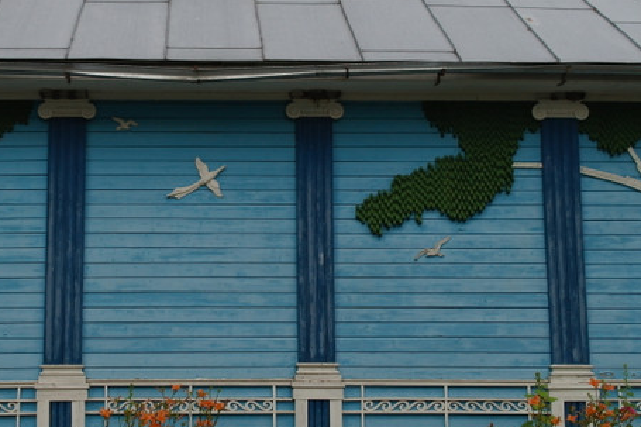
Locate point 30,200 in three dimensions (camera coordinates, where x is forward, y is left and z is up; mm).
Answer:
(7240, 2377, 108)

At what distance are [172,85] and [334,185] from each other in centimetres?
157

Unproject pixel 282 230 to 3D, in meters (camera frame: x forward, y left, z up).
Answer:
(7.50, 0.32, -0.14)

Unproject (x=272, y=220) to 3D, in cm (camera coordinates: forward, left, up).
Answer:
(751, 40, -6)

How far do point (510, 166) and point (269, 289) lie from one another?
7.35 ft

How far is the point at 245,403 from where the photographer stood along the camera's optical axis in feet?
23.4

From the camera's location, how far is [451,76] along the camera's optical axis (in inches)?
293

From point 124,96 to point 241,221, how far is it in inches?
55.9

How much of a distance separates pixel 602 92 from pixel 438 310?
2.23 metres

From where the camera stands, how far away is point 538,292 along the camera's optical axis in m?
7.68

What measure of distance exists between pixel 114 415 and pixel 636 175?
15.6ft

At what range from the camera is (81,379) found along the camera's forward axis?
6.95 metres

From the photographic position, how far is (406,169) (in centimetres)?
772

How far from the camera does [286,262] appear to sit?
746 cm

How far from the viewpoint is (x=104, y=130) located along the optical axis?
744 cm

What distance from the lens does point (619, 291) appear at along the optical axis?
7.79m

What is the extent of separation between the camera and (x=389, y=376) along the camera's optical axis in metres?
7.39

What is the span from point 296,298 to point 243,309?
444 mm
